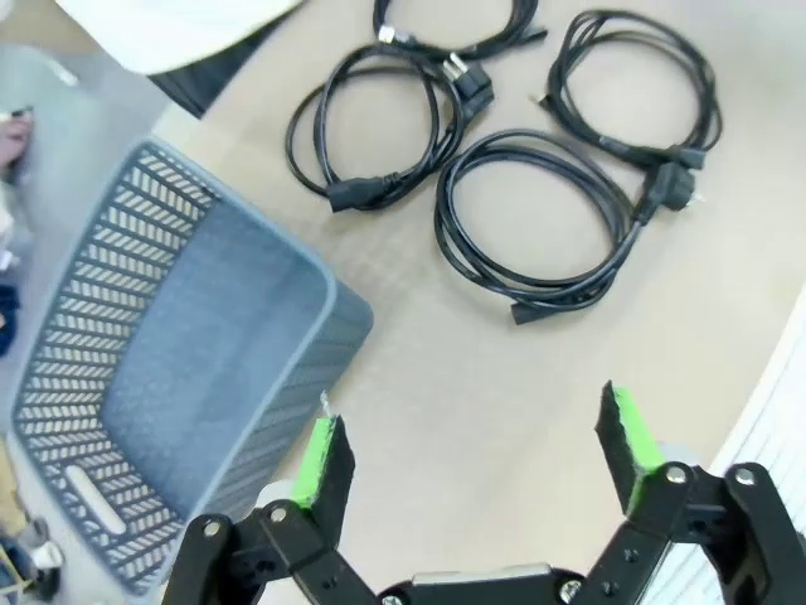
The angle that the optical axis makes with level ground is 77°.
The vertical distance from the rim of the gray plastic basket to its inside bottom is 12.3 centimetres.
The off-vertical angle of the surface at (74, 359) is 3°.
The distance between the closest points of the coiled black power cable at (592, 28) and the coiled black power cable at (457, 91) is 4.4 centimetres.
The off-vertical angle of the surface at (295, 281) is 89°.
